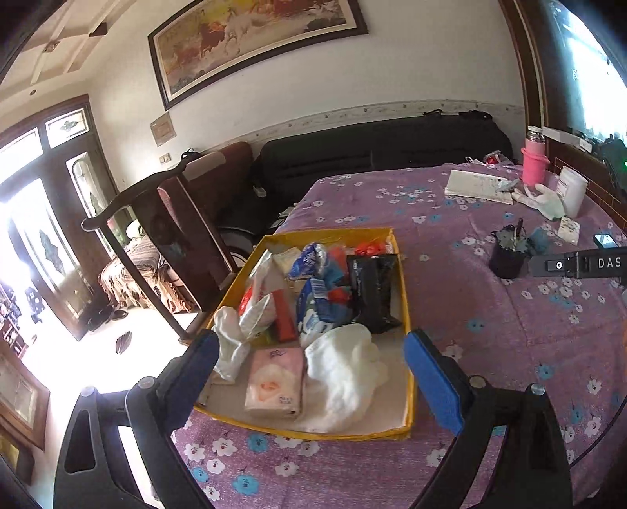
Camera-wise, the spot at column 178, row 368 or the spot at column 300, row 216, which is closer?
spot at column 178, row 368
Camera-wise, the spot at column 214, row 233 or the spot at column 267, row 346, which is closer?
spot at column 267, row 346
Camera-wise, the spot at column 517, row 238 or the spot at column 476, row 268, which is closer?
spot at column 517, row 238
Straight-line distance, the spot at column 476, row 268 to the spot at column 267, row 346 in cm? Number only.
31.9
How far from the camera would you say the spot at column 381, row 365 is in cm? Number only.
21.4
